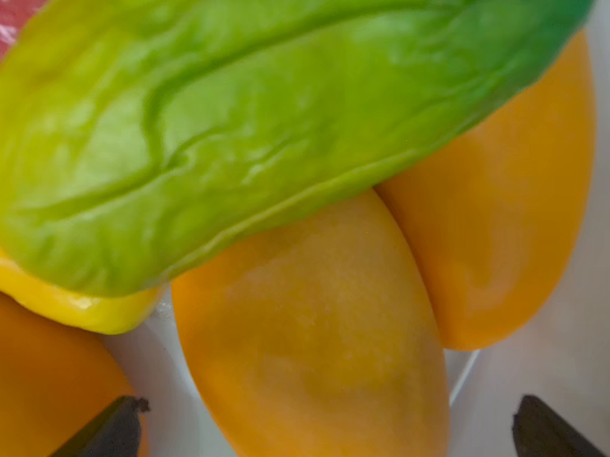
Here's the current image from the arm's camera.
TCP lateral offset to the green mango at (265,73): left: 0.4 inches
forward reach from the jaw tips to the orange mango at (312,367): 0.3 inches
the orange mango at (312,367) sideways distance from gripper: left: 0.2 inches
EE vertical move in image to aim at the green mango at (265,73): up
